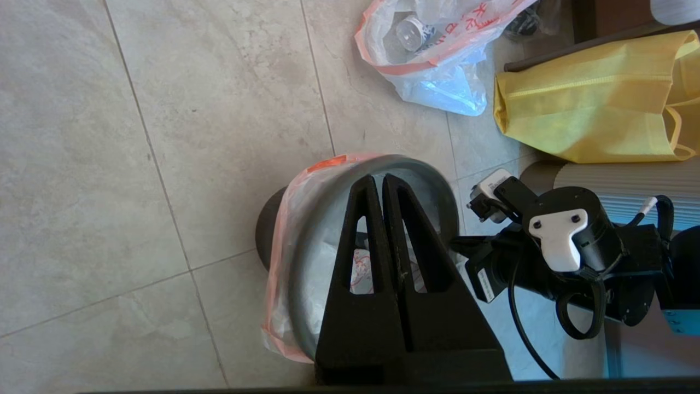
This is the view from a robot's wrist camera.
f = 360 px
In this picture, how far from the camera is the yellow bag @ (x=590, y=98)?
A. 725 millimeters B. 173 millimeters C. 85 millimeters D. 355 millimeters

A

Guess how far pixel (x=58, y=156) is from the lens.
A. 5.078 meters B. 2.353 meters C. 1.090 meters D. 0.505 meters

D

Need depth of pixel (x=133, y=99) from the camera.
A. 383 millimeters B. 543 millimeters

B

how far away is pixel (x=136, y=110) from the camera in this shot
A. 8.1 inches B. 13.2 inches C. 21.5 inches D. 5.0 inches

C

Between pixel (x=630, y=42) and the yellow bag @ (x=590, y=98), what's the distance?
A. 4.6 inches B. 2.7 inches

A

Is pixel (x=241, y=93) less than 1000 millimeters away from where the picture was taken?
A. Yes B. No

A

